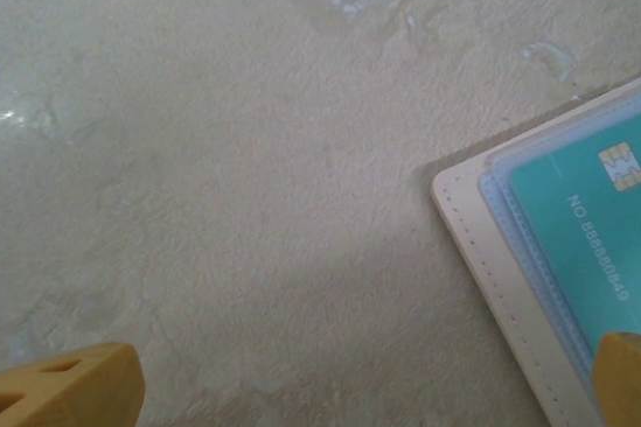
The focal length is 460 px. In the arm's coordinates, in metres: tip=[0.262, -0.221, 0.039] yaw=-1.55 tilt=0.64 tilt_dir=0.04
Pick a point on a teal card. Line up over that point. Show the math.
Teal card: pixel (628, 208)
Spot straight below the gripper: (363, 341)
Error right in the picture ≈ 0.066 m
Error up in the picture ≈ 0.034 m
Picture right, in the arm's axes = (cos(yaw), sin(yaw)) = (cos(-1.55), sin(-1.55)) = (0.021, -1.000)
Picture up, in the arm's axes = (-sin(yaw), cos(yaw)) = (1.000, 0.021)
Move = error right × picture right + error up × picture up = 0.066 × (0.021, -1.000) + 0.034 × (1.000, 0.021) = (0.035, -0.065) m
New position = tip + move = (0.262, -0.221) + (0.035, -0.065) = (0.297, -0.286) m
Distance to move = √(0.035² + (-0.065)²) = 0.074 m
Already lined up (within 0.02 m)? 0.074 ≥ 0.02, so no
